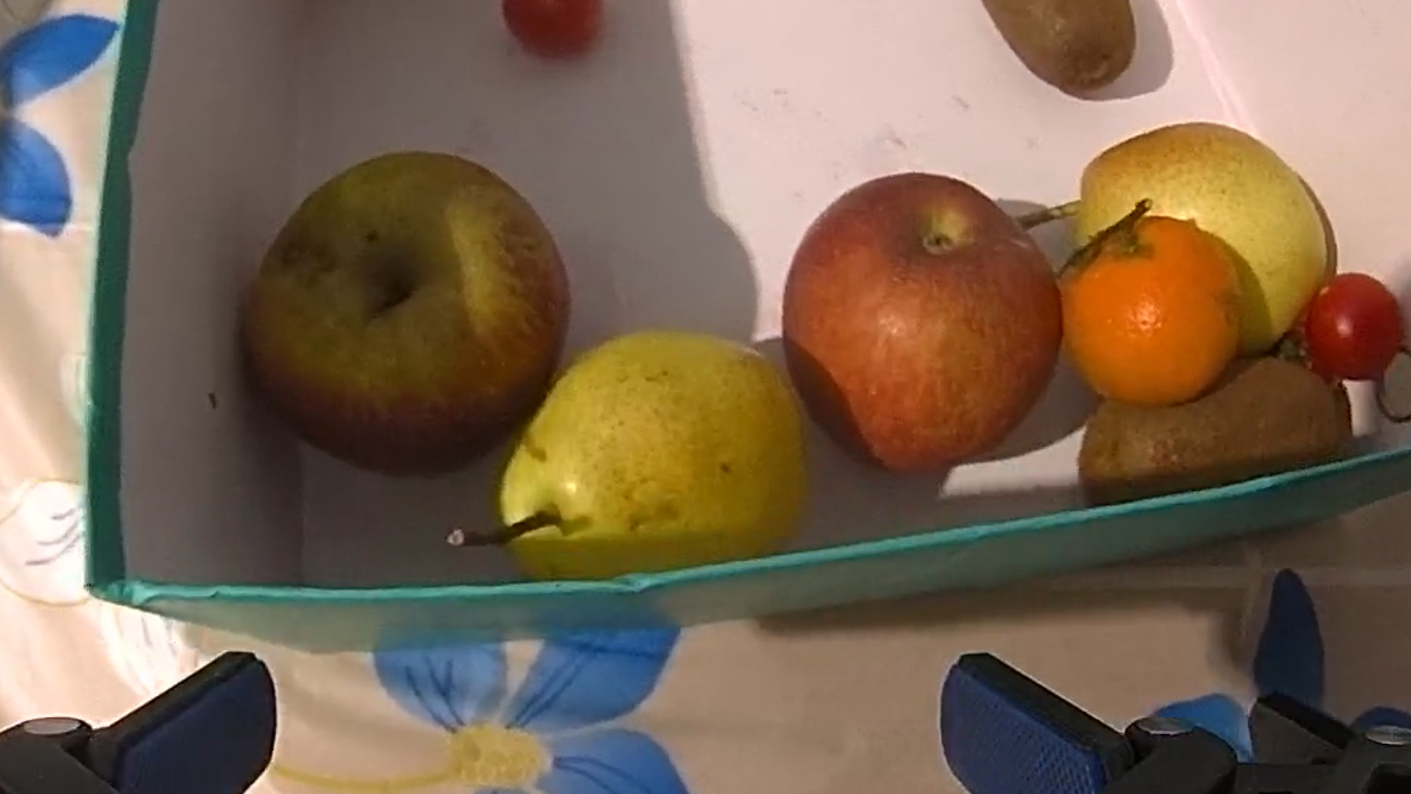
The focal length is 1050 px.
Can I get the width of the red apple at x=922, y=318? (in mm)
About 61 mm

need distance the red apple at x=922, y=318 to the greenish-red apple at x=405, y=307
(in mm)
About 101 mm

i need the depth for the mandarin
(in mm)
About 187 mm

How much distance separates the camera from the greenish-red apple at x=405, y=307? (in mm)
About 201 mm

How far is the teal box from me, looking through this camera? (in mm)
About 165 mm

